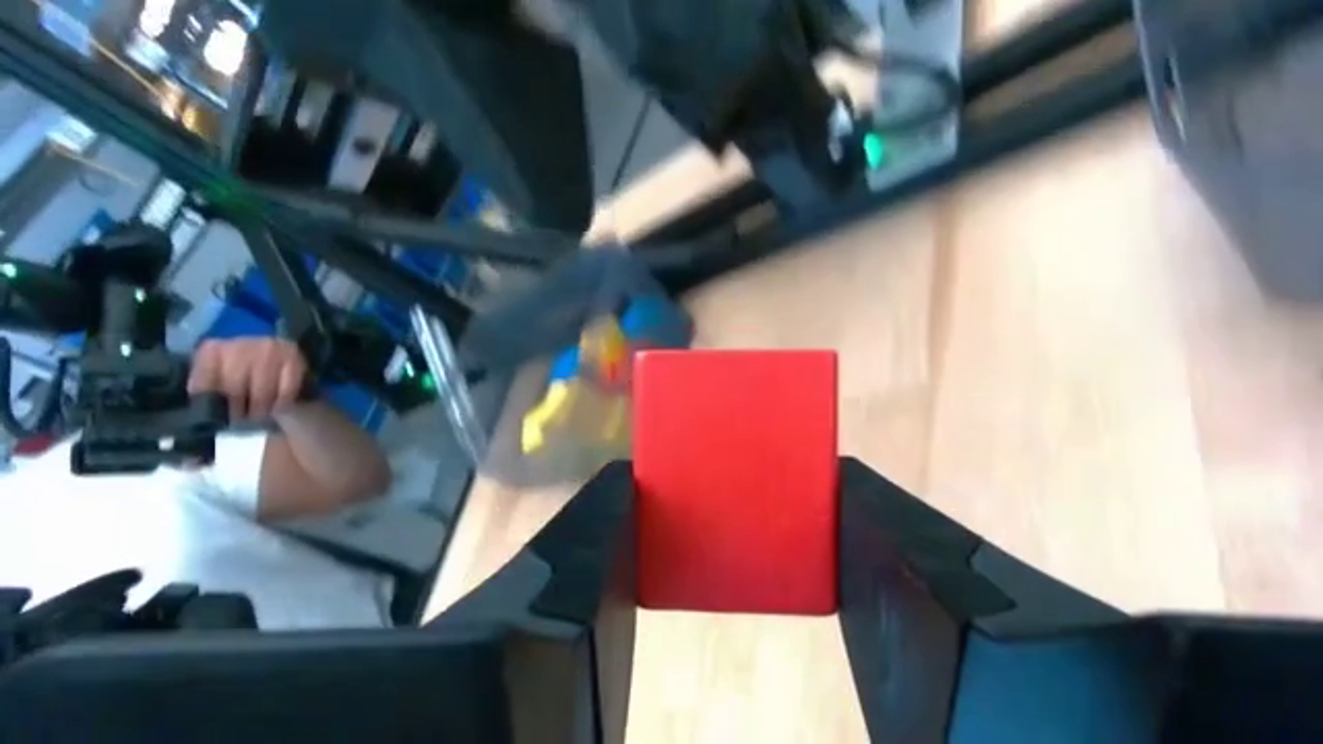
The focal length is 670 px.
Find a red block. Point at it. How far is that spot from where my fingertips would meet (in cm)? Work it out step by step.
Where the fingertips would meet: at (728, 490), depth ≈ 10.9 cm
Red block: at (732, 406), depth ≈ 9.5 cm
Ahead = object depth − fingertip depth = 9.5 − 10.9 = -1.4 cm
Right of the fingertips ≈ -0.1 cm
Down from the fingertips ≈ -1.4 cm
Straight-line distance = √(ahead² + right² + down²) = √((-1.4)² + (-0.1)² + (-1.4)²) = 2.0 cm
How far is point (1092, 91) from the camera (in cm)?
29.2
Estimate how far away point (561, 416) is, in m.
0.41
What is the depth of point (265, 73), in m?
0.16
